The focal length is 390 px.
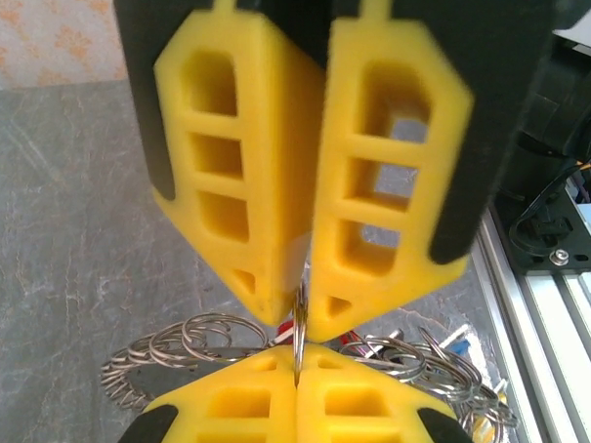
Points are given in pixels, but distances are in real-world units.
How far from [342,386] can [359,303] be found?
0.016 m

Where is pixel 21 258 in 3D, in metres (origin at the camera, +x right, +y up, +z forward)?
(-0.278, -0.037, 0.383)

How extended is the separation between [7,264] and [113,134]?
0.202 m

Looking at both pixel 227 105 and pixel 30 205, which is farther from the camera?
pixel 30 205

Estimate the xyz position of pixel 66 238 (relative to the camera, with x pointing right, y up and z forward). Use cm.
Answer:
(-23.7, -1.8, 39.3)

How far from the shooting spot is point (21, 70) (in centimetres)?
63.3

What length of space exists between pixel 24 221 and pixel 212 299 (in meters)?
0.247

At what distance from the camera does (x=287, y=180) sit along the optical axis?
0.069 meters

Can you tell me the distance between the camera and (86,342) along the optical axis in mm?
321

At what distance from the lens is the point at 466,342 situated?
0.956ft

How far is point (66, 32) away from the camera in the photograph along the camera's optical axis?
58.3 cm

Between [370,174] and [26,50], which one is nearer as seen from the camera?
[370,174]

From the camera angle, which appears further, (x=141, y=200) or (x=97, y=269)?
(x=141, y=200)

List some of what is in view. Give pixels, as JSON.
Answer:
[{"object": "keyring", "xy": [301, 328]}]

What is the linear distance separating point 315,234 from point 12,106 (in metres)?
0.672

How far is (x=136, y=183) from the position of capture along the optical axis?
1.418ft

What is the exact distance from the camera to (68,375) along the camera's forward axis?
0.999 feet

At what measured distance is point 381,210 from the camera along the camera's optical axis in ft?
0.196
